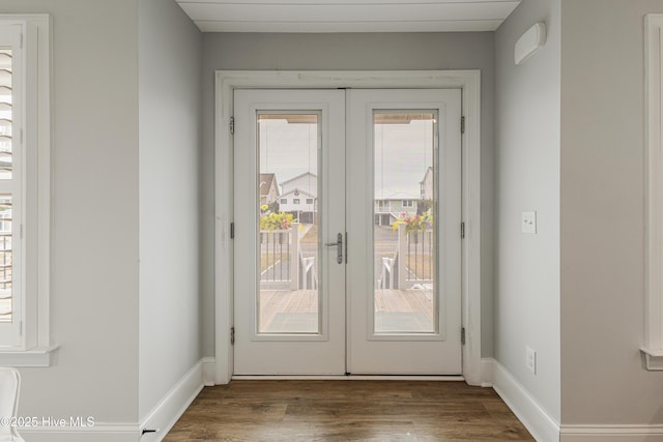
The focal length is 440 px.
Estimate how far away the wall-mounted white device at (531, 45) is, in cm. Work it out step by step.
Edge pixels: (514, 55), (546, 27)
True size ~ 23.0 cm
Apparent size = sqrt((546 - 514)**2 + (55 - 27)**2) = 43 px
Distance = focal length * true size / apparent size = 440 * 23.0 / 43 = 235.3 cm
